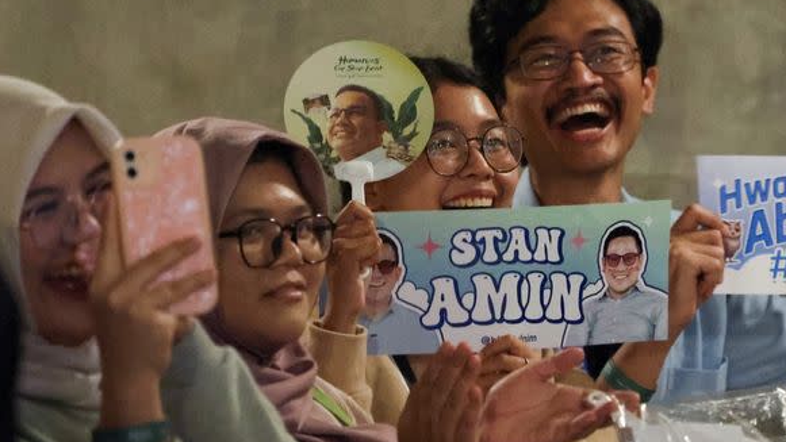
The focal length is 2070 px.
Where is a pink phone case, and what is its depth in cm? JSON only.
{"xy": [164, 207], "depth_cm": 173.1}
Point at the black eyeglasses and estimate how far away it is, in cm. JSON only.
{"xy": [563, 56], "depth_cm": 223.0}
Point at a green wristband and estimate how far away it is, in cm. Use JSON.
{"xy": [131, 437], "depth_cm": 166.3}
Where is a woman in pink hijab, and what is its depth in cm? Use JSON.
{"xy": [436, 430], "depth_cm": 196.7}
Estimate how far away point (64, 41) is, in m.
1.98
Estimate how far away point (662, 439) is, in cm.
215.9
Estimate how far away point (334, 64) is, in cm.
208.9
